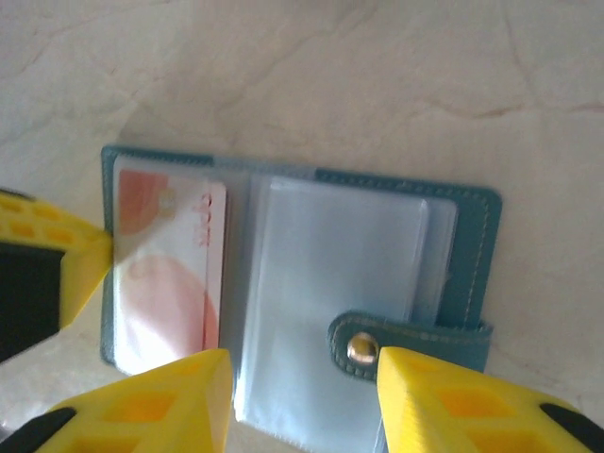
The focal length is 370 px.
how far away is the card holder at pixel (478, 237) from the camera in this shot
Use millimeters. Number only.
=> 112
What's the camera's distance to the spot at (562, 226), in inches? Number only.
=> 4.2
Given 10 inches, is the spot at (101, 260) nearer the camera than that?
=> yes
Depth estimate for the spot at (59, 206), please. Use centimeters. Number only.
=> 18.3
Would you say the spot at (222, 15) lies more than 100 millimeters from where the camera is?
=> yes
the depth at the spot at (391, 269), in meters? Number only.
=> 0.118
